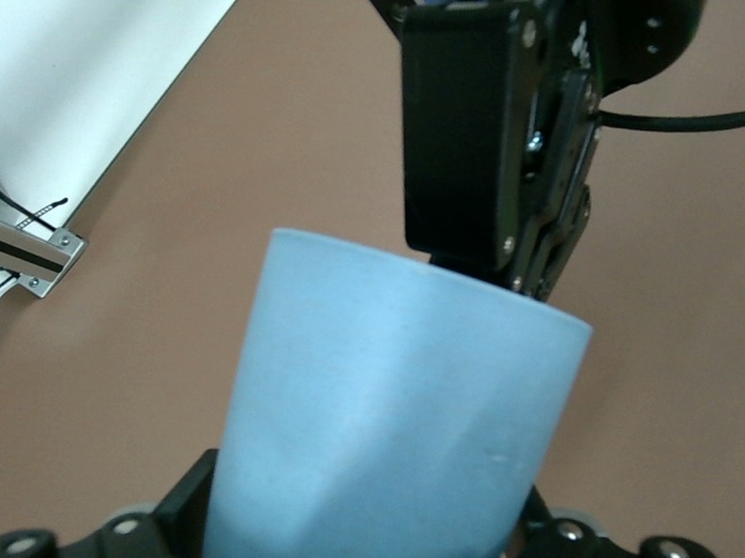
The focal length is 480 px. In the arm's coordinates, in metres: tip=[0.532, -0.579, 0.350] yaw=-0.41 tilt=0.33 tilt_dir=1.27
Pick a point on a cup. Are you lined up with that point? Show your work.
Cup: pixel (387, 432)
Going straight down, the gripper lands at: (360, 482)
Error right in the picture ~ 0.014 m
Error up in the picture ~ 0.019 m
Picture right, in the arm's axes = (cos(yaw), sin(yaw)) = (cos(-0.41), sin(-0.41)) = (0.917, -0.399)
Picture up, in the arm's axes = (-sin(yaw), cos(yaw)) = (0.399, 0.917)
Move = error right * picture right + error up * picture up = 0.014 * (0.917, -0.399) + 0.019 * (0.399, 0.917) = (0.020, 0.012) m
Target = tip + move = (0.532, -0.579) + (0.020, 0.012) = (0.552, -0.567) m
Distance to move = sqrt(0.020**2 + 0.012**2) = 0.023 m
Lined up (within 0.02 m)? 0.023 >= 0.02, so no
